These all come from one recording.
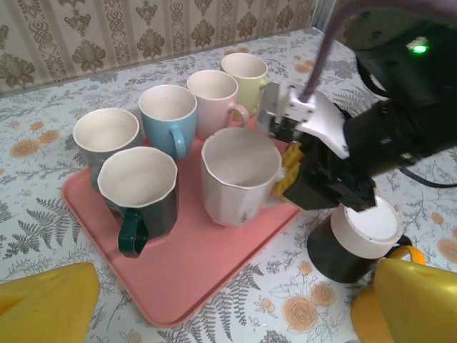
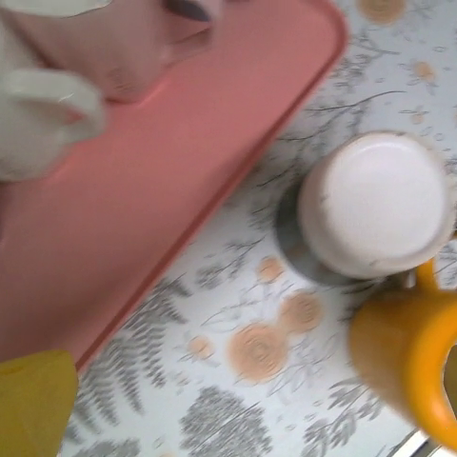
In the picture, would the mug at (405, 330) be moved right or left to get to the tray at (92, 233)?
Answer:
left
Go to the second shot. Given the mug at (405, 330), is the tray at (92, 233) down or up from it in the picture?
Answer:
up
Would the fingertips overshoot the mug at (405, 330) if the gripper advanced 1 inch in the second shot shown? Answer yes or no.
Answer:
No.
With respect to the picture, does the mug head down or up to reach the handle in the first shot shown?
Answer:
down
